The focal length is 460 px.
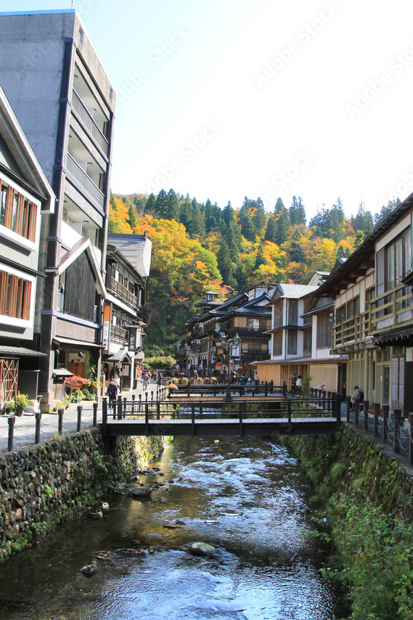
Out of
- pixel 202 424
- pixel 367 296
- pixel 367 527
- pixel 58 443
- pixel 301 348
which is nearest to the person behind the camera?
pixel 367 527

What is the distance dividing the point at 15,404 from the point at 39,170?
10.6 metres

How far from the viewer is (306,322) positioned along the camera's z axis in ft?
135

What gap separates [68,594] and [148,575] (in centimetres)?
180

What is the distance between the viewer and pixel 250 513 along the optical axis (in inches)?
568

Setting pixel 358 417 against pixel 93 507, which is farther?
pixel 358 417

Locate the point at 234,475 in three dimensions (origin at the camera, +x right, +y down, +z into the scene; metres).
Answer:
(1.19, 7.12, 19.68)

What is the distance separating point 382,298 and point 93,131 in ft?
70.6

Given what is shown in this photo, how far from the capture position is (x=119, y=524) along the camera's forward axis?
43.5 ft

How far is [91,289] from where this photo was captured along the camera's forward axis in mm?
28987

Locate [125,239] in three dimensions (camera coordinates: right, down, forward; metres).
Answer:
(-8.75, -7.54, 49.70)

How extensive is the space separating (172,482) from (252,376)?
37791 millimetres

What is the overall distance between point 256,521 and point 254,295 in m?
51.8

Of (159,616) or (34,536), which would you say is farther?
(34,536)

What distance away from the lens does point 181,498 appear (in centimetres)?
1593

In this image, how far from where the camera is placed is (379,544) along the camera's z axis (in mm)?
7233

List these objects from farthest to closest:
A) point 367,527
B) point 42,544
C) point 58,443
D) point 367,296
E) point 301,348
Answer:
1. point 301,348
2. point 367,296
3. point 58,443
4. point 42,544
5. point 367,527

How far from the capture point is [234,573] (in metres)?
10.3

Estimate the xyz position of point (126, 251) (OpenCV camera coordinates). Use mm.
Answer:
(-8386, -6140, 48498)

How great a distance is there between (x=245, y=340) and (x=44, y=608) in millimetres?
50630

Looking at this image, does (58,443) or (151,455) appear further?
(151,455)

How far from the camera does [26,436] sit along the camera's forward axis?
45.3 ft

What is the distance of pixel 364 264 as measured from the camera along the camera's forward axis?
860 inches
